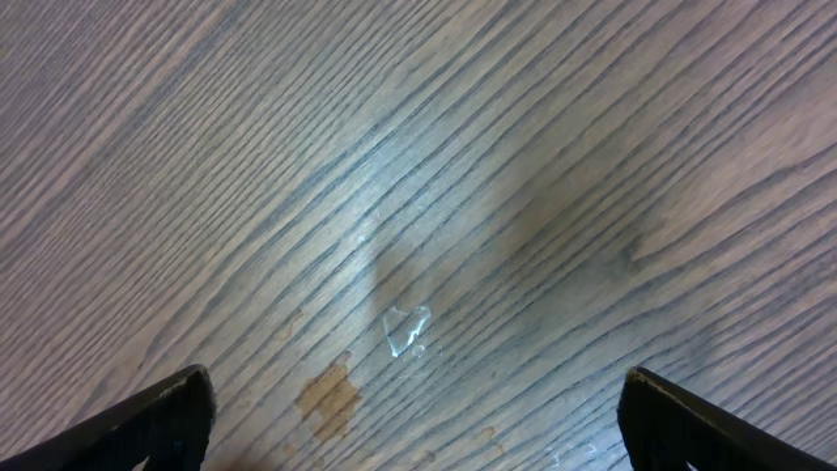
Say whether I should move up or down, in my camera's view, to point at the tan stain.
down
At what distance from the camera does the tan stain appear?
about 209 mm
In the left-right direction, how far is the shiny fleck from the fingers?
left 3 mm
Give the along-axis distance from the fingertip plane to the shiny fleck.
about 92 mm
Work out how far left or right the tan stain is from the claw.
left 43 mm
